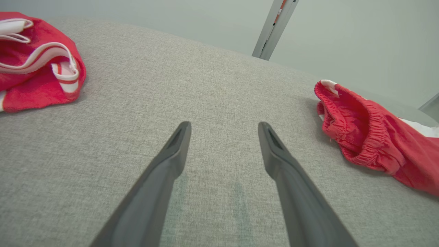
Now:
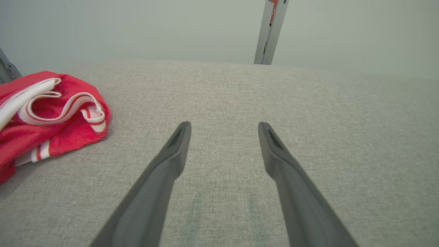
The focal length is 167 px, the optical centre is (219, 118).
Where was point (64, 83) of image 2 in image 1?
[37, 30]
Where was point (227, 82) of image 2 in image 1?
[224, 68]
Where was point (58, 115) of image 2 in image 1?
[21, 63]
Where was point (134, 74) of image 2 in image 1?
[122, 38]
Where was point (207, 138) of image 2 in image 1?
[194, 122]
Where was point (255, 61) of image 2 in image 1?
[253, 54]
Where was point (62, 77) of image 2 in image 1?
[35, 21]
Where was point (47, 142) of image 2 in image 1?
[3, 94]
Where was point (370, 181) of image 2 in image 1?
[351, 193]
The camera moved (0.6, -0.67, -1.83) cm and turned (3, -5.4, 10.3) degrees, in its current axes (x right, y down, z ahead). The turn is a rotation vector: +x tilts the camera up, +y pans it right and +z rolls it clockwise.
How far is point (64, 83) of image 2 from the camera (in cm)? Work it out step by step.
Match in image 1: (37, 30)
Lens distortion: too large to triangulate
Depth ≈ 21.0 cm
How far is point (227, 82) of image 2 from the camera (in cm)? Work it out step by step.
Match in image 1: (224, 68)
Lens distortion: small
Corrected for the turn = (224, 68) rotated by (-3, 5.4, -10.3) degrees = (231, 76)
Shift in y = 76 - 82 = -6 px, too small to triangulate
Depth ≈ 29.4 cm
